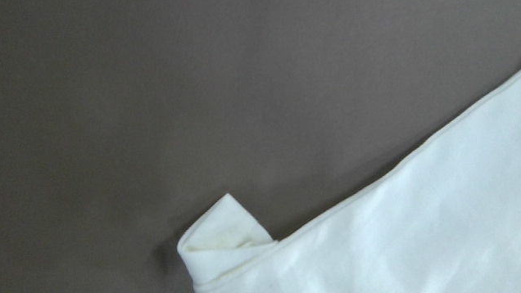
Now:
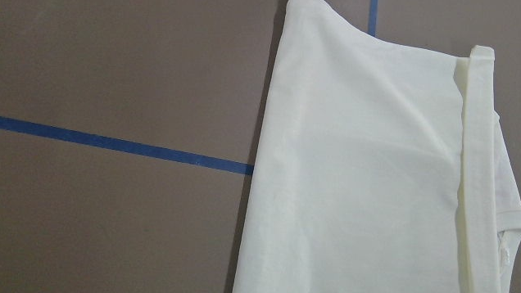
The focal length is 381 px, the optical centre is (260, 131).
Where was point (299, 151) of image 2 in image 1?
out of view
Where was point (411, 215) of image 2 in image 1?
out of view
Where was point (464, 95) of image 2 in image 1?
out of view
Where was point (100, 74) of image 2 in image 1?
out of view
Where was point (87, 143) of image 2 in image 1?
out of view
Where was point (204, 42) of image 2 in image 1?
out of view
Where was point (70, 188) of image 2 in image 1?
out of view
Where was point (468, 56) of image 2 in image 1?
out of view
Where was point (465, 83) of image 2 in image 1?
out of view
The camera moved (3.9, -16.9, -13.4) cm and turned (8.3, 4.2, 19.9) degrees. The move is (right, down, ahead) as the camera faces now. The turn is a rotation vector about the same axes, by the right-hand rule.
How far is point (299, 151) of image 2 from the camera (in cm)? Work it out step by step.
Match in image 1: out of view, so can't triangulate
Depth ≈ 37.1 cm
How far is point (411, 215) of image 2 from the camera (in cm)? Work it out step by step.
Match in image 1: out of view, so can't triangulate
Depth ≈ 39.1 cm
